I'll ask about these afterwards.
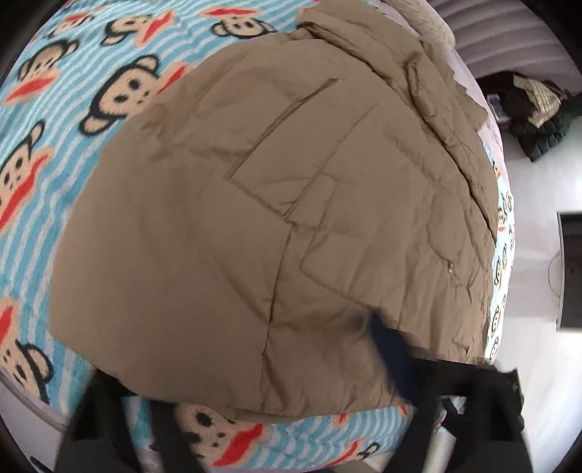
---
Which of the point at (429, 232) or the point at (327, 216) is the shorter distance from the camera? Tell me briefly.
The point at (327, 216) is closer to the camera.
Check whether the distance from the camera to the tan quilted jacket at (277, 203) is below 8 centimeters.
No
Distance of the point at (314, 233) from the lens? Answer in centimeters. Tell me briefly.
11.5 centimeters from the camera.
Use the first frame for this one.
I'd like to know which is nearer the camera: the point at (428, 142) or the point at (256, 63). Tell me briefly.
Going with the point at (256, 63).
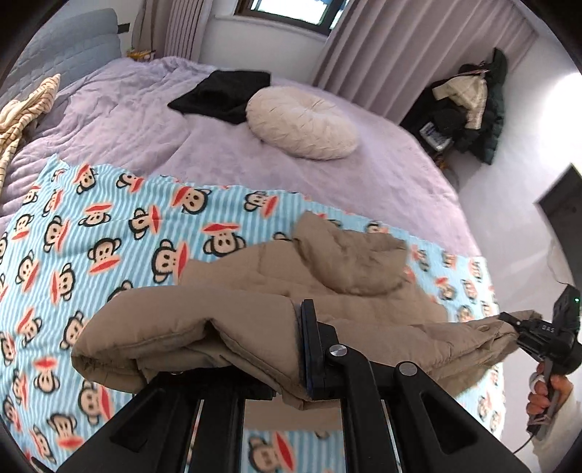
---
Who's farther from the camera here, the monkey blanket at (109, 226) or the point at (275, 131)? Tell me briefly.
I think the point at (275, 131).
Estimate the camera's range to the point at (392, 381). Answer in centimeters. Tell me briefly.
Roughly 6.3 centimeters.
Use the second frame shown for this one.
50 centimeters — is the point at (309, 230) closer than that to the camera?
Yes
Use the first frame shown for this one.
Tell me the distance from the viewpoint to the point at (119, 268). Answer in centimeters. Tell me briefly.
7.0 centimeters.
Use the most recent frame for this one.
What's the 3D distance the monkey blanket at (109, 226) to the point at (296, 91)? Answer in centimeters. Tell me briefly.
Estimated: 69.4 centimeters.
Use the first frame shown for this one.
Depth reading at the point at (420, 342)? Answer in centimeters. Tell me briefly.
Maybe 15.2 centimeters.
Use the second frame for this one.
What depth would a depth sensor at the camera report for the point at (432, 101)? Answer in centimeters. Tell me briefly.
Looks like 121.4 centimeters.
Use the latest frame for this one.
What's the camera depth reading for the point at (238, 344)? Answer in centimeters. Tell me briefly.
Its depth is about 6.8 centimeters.
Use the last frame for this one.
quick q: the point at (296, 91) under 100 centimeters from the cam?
Yes
